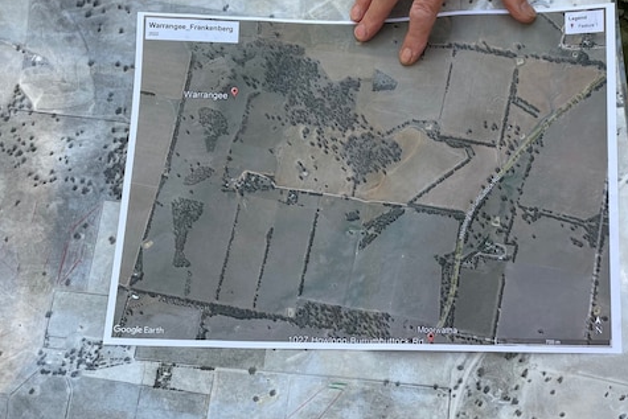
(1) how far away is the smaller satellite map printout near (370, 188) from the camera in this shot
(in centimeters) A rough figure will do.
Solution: 81 cm
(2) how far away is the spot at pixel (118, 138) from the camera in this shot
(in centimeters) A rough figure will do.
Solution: 82 cm
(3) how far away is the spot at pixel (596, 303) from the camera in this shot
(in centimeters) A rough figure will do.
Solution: 79 cm
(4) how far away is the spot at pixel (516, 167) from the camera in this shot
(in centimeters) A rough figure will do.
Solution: 81 cm
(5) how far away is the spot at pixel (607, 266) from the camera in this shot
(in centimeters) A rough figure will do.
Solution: 80 cm
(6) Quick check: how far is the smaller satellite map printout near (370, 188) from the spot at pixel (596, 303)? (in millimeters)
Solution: 211 mm
